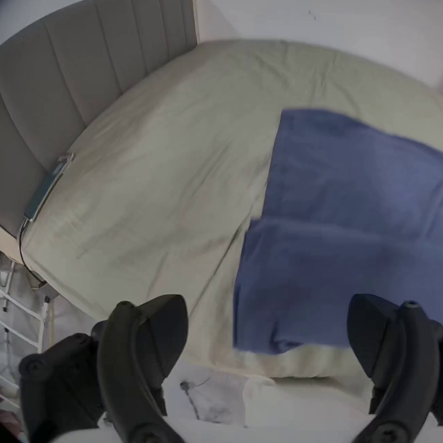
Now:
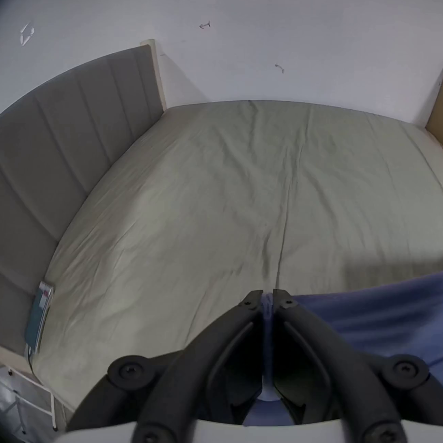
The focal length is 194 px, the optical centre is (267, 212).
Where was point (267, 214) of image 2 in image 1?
[299, 96]
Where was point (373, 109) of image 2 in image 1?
[398, 66]
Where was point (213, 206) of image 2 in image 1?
[251, 88]
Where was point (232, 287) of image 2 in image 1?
[266, 131]
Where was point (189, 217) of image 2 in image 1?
[228, 93]
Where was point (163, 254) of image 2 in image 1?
[201, 112]
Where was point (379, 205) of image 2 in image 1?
[397, 116]
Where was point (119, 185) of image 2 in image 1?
[157, 82]
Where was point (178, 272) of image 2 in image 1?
[215, 121]
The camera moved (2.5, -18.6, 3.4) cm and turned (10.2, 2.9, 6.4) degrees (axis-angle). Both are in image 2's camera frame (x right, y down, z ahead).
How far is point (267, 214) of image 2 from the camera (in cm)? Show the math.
In image 1: (299, 96)
Lens distortion: too large to triangulate
Depth by eye ≈ 36.9 cm
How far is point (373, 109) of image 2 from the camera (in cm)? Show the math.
In image 1: (398, 66)
Lens distortion: too large to triangulate
Depth by eye ≈ 84.1 cm
